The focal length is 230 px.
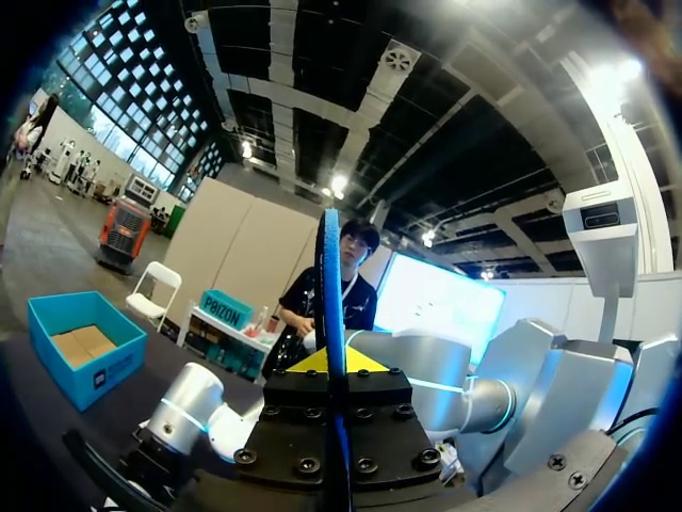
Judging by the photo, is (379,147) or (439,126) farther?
(379,147)

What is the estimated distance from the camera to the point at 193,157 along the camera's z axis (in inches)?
225.42

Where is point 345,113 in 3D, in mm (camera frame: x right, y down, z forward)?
(130, -2871, 3711)

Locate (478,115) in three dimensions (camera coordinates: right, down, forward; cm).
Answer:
(222.3, -231.2, 250.6)

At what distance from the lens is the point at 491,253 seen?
206.49 inches

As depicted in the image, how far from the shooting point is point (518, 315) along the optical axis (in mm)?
2151

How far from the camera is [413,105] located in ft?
9.742

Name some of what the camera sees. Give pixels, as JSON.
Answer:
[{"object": "insole", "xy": [331, 277]}]

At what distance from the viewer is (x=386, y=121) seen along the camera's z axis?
3547 millimetres

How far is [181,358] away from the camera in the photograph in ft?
2.323

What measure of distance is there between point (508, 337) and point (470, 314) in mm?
1321

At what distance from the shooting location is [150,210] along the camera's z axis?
8.529 ft

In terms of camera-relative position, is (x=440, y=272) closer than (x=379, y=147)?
Yes

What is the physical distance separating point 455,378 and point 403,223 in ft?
20.840

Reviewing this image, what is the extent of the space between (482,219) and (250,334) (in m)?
5.178

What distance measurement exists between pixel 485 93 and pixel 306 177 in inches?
209.87

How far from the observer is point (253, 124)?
498.2 cm

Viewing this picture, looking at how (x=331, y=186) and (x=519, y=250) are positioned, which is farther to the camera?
(x=331, y=186)
